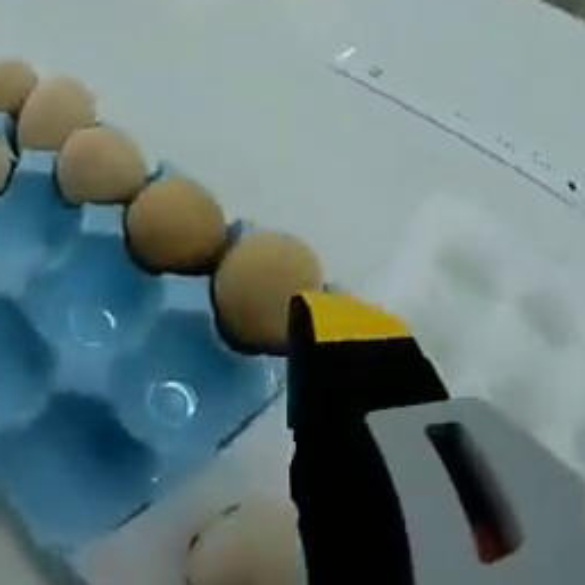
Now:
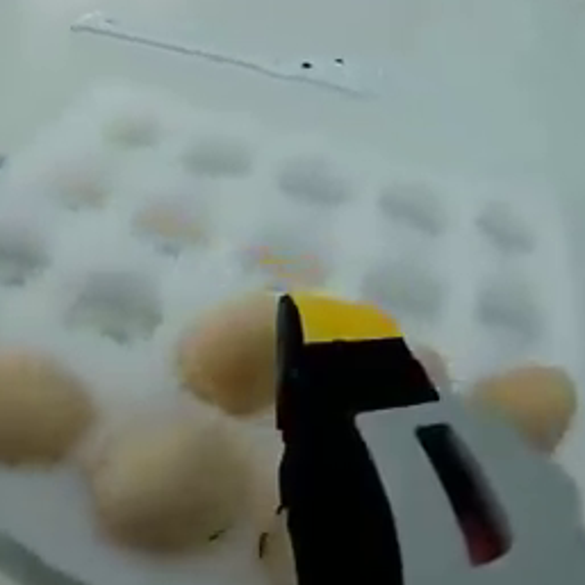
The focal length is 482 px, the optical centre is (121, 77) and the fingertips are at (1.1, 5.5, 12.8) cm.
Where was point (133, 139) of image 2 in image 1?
[476, 283]
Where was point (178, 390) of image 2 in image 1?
out of view
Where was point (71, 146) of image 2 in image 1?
[416, 282]
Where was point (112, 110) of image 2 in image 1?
[445, 233]
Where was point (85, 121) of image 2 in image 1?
[421, 245]
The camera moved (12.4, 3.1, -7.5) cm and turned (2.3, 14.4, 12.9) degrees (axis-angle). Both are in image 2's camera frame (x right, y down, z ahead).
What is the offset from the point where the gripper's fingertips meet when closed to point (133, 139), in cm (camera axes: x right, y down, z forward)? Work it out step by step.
In image 1: (476, 283)
Lens distortion: too large to triangulate
Depth by eye ≈ 26.2 cm
Right of the camera = (x − centre x) × depth / focal length = (133 − 121) × 26.2 / 482 = 0.7 cm
Down from the camera = (y − centre y) × depth / focal length = (139 − 77) × 26.2 / 482 = 3.4 cm
From the fingertips = (right, down, depth) − fingertips = (0.7, 3.4, 26.2) − (1.1, 5.5, 12.8) = (-0.4, -2.1, 13.4) cm
Between the fingers? no
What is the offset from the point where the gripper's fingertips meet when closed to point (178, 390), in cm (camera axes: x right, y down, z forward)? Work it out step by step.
In image 1: out of view, so can't triangulate
Depth by eye ≈ 13.4 cm
Right of the camera ≈ 1.9 cm
Down from the camera ≈ 10.3 cm
From the fingertips = (right, down, depth) − fingertips = (1.9, 10.3, 13.4) − (1.1, 5.5, 12.8) = (0.8, 4.8, 0.6) cm
Between the fingers? no
